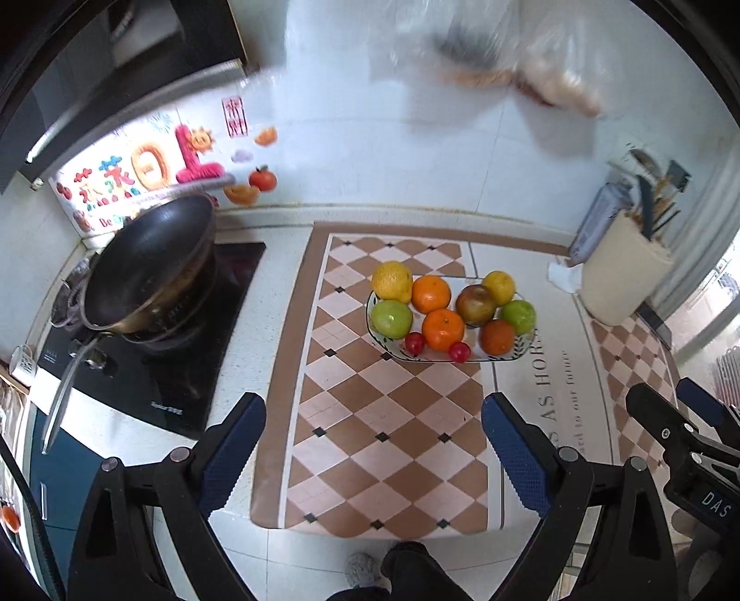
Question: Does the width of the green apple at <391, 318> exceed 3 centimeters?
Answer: Yes.

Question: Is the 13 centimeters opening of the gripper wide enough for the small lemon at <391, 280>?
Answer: Yes.

